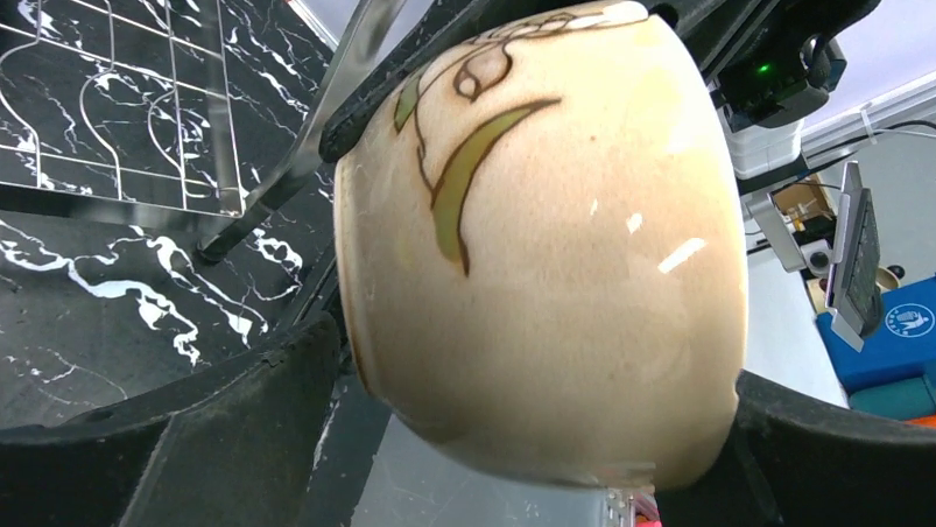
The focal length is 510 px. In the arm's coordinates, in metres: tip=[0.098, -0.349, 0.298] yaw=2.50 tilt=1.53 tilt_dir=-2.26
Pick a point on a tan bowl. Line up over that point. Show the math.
Tan bowl: at (540, 238)
Going straight down, the gripper lands at: (118, 470)
Offset right in the picture ≈ -0.049 m (as if seen from straight overhead; perspective puts the point's pixel right of the landing spot)
Offset up in the picture ≈ -0.027 m (as if seen from straight overhead; perspective puts the point's pixel above the landing spot)
Picture right, in the arm's axes = (cos(yaw), sin(yaw)) = (cos(2.50), sin(2.50)) = (-0.801, 0.598)
Picture up, in the arm's axes = (-sin(yaw), cos(yaw)) = (-0.598, -0.801)
Move = offset right * picture right + offset up * picture up = -0.049 * (-0.801, 0.598) + (-0.027) * (-0.598, -0.801) = (0.055, -0.008) m
Goal = tip + move = (0.098, -0.349) + (0.055, -0.008) = (0.153, -0.357) m
Distance to move = sqrt(0.055^2 + (-0.008)^2) = 0.056 m
Lined up before moving (within 0.02 m)? 0.056 >= 0.02, so no
